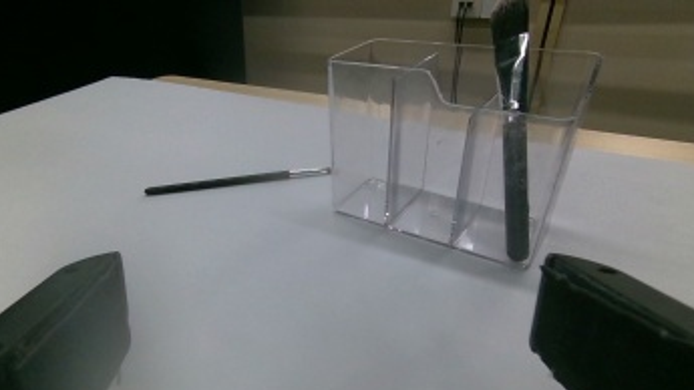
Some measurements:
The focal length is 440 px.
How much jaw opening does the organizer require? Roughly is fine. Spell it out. Twelve centimetres
